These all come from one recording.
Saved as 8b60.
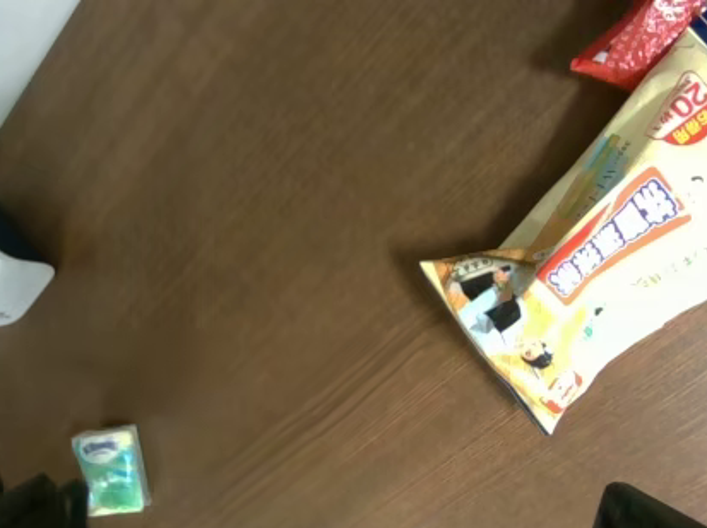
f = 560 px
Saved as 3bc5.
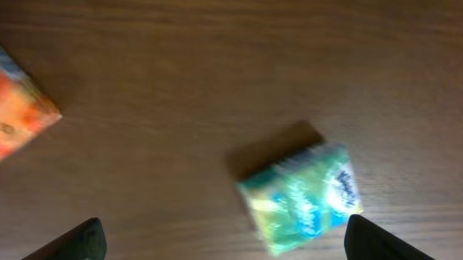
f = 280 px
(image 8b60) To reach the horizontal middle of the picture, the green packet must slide right.
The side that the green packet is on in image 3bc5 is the right.
